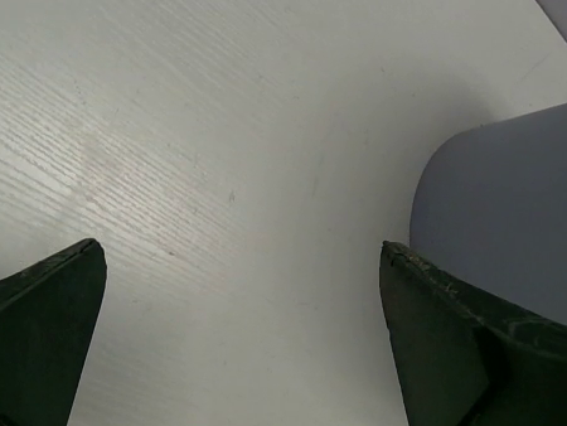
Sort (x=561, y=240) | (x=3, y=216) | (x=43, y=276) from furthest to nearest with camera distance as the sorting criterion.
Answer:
1. (x=561, y=240)
2. (x=3, y=216)
3. (x=43, y=276)

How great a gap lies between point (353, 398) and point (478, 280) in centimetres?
11.9

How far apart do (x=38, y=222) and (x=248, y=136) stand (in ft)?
0.439

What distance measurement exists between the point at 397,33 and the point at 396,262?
304mm

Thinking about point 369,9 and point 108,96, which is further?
point 369,9

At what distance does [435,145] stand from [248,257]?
0.640 feet

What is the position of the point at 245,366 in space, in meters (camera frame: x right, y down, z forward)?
(-0.024, 0.094, 0.307)

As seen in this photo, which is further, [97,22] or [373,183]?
[373,183]

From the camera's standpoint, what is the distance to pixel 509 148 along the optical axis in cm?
34.8

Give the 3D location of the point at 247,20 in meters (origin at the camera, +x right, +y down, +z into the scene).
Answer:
(-0.023, -0.124, 0.313)

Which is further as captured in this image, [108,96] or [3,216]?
[108,96]

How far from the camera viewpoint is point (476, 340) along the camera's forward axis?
84mm

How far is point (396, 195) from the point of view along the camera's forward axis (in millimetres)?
383

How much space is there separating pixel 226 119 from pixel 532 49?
0.353m

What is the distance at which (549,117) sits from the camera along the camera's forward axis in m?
0.345

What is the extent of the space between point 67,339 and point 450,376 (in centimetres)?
8.8

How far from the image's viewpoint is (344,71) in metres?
0.357

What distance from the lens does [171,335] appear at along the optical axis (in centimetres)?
28.1

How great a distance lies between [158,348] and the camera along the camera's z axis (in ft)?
0.907

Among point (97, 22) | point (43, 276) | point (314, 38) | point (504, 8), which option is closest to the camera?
point (43, 276)

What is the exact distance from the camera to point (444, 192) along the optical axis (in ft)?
1.233

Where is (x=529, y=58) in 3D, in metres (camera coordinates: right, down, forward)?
(0.241, -0.151, 0.488)

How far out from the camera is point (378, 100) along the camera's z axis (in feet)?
1.231
